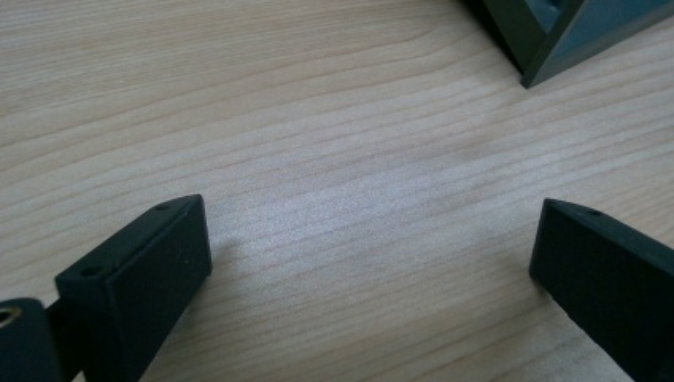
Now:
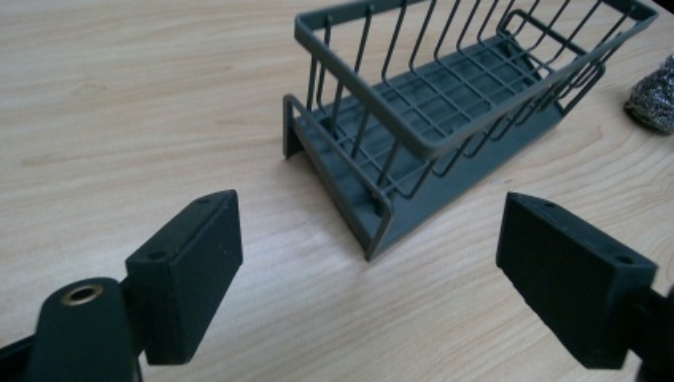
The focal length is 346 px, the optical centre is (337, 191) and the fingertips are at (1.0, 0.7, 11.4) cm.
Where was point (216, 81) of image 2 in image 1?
out of view
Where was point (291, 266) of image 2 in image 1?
[405, 84]
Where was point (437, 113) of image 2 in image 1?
out of view
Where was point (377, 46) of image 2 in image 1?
out of view
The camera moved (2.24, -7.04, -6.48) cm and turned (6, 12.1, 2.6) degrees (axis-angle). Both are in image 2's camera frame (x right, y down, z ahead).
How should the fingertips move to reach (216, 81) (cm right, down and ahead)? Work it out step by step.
In image 1: out of view, so can't triangulate
Depth by eye ~ 27.2 cm
Right of the camera = (x - centre x) * depth / focal length = (216 - 337) * 27.2 / 346 = -9.5 cm
Down from the camera = (y - centre y) * depth / focal length = (81 - 191) * 27.2 / 346 = -8.6 cm
From the fingertips = (right, down, depth) - fingertips = (-9.5, -8.6, 27.2) - (1.0, 0.7, 11.4) = (-10.5, -9.3, 15.8) cm
Is that point where the fingertips would close? no
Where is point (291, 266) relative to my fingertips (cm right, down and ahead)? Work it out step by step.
In image 1: (405, 84)
Lens distortion: small
Without the rotation = (405, 84) rotated by (-6, -12.1, -2.6) degrees = (326, 123)
Shift in y = 123 - 266 = -143 px
Pixels from centre = 123 - 191 = -68 px
Depth = (focal length * move down - pixels from centre * move ahead) / shift = (346 * (-7.04) - (-68) * (-6.48)) / (-143) = (-2435.84 - 440.64) / (-143) = -2876.48 / (-143) = 20.1 cm
Right of the camera = (x - centre x) * depth / focal length = (291 - 337) * 20.1 / 346 = -2.7 cm
Down from the camera = (y - centre y) * depth / focal length = (266 - 191) * 20.1 / 346 = 4.4 cm
From the fingertips = (right, down, depth) - fingertips = (-2.7, 4.4, 20.1) - (1.0, 0.7, 11.4) = (-3.7, 3.7, 8.7) cm
Is that point where the fingertips would close? no
